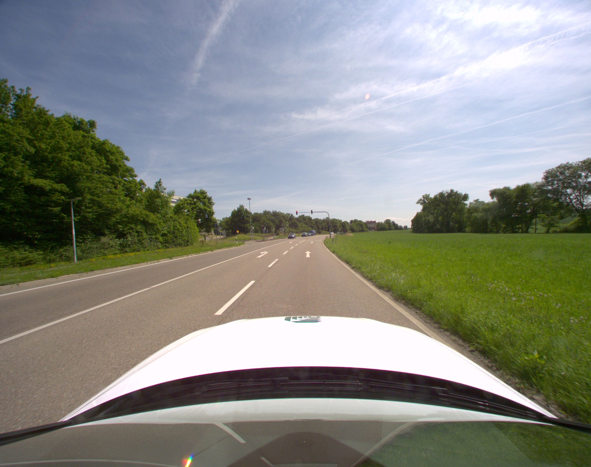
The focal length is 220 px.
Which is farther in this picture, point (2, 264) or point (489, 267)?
point (2, 264)

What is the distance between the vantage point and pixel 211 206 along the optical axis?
1592 inches

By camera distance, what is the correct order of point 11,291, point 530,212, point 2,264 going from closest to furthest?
point 11,291, point 2,264, point 530,212

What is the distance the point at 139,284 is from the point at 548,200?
97988mm

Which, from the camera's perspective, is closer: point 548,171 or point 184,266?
point 184,266

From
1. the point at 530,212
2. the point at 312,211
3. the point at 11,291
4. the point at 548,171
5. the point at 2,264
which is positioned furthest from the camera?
the point at 530,212

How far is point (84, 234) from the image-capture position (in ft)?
53.6

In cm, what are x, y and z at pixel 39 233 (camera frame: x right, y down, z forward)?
(-1596, 9, 1354)

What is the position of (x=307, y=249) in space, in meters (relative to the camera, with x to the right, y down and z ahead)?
(0.70, 1.63, 21.19)

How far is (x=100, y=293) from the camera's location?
238 inches

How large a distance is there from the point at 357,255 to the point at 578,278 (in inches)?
322

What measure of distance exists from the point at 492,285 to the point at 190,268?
35.6 ft

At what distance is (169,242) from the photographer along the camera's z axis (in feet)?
86.7

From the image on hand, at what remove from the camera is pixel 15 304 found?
17.1ft

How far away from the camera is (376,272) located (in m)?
7.34

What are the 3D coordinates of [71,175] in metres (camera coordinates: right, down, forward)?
(-15.16, -3.70, 14.67)

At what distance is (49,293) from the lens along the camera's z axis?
6.07 m

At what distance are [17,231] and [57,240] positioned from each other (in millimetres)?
2280

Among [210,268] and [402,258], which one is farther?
[402,258]

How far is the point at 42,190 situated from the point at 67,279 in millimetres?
9506

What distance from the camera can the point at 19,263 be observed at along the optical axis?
12624 millimetres

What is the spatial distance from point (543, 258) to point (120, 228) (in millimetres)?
28110

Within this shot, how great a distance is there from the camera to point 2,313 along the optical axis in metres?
4.52
